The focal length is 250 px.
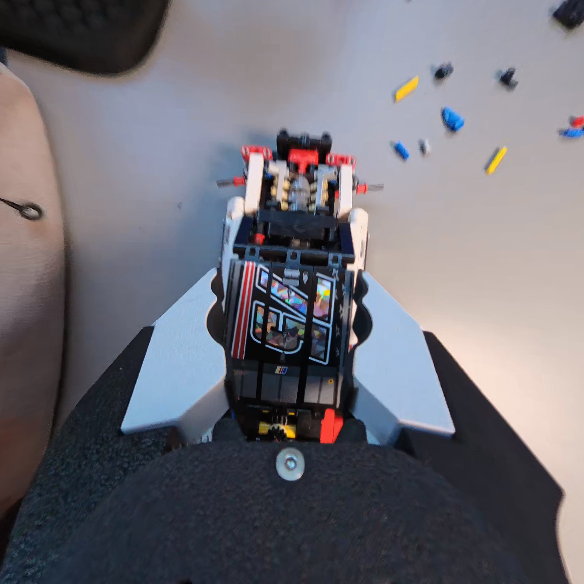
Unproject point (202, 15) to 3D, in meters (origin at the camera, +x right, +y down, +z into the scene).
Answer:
(-0.079, -0.244, 0.216)

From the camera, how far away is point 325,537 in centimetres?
4.1

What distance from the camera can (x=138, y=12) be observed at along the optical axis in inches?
7.88

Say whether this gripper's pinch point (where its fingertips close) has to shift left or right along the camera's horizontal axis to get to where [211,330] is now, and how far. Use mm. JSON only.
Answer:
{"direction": "left", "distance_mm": 30}

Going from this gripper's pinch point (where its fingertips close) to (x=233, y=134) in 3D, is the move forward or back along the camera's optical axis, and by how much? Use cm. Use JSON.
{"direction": "forward", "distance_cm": 6.1}

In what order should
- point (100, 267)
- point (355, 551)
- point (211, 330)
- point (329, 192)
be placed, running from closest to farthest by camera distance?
point (355, 551), point (211, 330), point (329, 192), point (100, 267)

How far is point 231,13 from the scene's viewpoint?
8.53 inches

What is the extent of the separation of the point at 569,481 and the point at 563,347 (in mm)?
108

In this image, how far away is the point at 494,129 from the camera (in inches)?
8.44

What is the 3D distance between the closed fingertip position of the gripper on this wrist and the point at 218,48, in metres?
0.22

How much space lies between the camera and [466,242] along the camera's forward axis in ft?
0.69

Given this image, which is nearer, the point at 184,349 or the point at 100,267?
the point at 184,349

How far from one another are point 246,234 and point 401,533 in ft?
0.46

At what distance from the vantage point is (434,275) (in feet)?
0.69

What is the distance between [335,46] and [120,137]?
205mm

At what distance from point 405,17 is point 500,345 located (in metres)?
0.30

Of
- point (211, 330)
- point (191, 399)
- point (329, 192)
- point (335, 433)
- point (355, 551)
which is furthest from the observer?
point (329, 192)

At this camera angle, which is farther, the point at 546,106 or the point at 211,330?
the point at 546,106

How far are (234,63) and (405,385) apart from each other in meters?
0.28

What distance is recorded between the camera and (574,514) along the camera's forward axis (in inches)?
7.83

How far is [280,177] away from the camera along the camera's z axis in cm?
17.4

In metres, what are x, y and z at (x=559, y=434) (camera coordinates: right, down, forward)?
(0.221, 0.118, 0.203)

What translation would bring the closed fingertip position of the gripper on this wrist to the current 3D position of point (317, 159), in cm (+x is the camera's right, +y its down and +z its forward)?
(1.8, -8.3, 2.8)

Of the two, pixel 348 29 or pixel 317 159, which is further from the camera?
pixel 348 29

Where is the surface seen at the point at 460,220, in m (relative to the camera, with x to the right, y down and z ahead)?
(0.145, -0.061, 0.212)

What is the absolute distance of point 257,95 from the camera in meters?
0.21

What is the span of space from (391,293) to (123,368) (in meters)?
0.19
